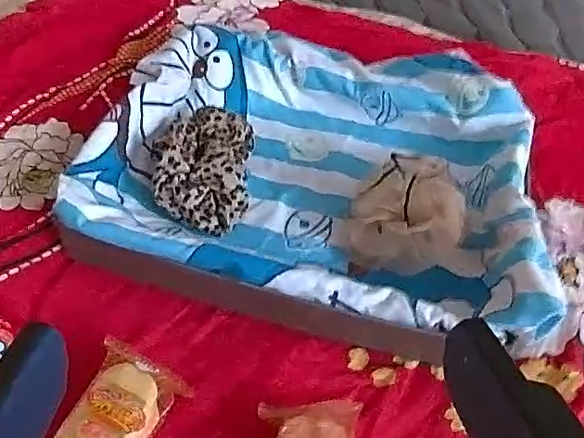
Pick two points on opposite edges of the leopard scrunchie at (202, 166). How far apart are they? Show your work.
Physical size ≈ 6.6 cm
Opposite edges: (153, 165), (246, 174)
Size in pixels = √((246 − 153)² + (174 − 165)²) = 93 px
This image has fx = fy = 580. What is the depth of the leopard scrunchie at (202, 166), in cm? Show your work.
Depth = focal length × physical size ÷ size in pixels = 580 × 6.6 ÷ 93 = 41.2 cm
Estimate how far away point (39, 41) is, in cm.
54.3
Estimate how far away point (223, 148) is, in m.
0.42
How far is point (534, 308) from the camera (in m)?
0.29
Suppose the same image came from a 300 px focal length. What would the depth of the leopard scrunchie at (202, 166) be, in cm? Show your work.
Depth = focal length × physical size ÷ size in pixels = 300 × 6.6 ÷ 93 = 21.3 cm
